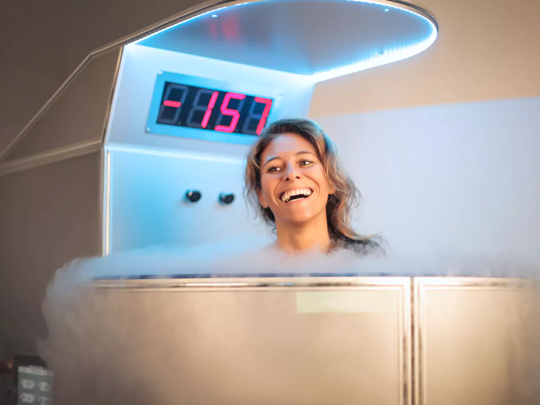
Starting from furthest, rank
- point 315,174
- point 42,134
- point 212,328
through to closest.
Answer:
point 42,134, point 315,174, point 212,328

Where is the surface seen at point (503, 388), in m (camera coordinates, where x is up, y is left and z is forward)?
(-0.40, -0.50, 1.26)

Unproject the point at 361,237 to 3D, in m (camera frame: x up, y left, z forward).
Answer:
(-0.10, -0.27, 1.75)

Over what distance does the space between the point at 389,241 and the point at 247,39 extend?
45.4 inches

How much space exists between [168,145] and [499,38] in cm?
110

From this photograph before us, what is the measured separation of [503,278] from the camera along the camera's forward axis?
4.14 feet

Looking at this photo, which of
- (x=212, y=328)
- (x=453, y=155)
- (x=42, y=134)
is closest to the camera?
(x=212, y=328)

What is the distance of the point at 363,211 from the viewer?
2505 mm

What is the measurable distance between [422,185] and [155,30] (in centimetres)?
131

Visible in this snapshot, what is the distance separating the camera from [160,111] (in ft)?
5.97

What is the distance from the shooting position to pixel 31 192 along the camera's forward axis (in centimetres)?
194

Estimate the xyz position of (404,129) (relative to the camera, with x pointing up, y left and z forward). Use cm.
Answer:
(30, -56, 247)

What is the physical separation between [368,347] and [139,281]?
503 millimetres

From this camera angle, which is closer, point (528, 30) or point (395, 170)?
point (528, 30)

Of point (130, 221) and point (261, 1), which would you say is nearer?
point (261, 1)

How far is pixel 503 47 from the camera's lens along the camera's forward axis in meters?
1.90

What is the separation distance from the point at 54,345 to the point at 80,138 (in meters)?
0.65

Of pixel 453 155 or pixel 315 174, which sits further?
pixel 453 155

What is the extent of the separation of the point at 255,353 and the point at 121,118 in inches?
34.0

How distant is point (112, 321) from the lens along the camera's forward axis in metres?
1.32

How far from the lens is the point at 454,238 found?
232 cm

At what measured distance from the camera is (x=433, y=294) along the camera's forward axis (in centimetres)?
119

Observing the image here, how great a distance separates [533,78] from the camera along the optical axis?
1999 millimetres
